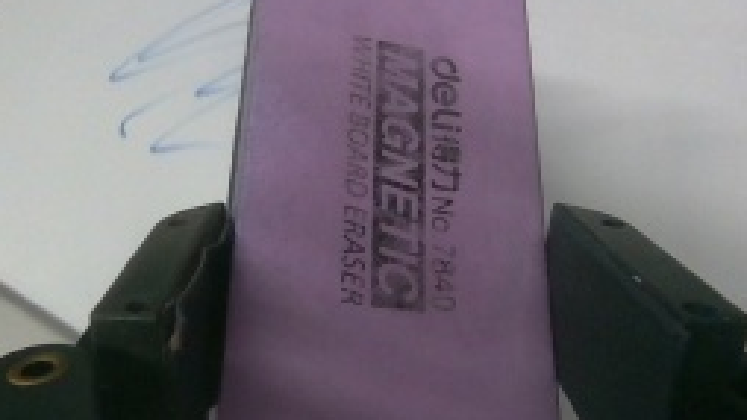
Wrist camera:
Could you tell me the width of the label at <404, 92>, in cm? I'd estimate 1.7 cm.
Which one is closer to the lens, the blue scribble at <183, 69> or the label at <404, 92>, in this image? the label
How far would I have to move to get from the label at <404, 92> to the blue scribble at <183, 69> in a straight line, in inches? My estimate is 7.9 in.
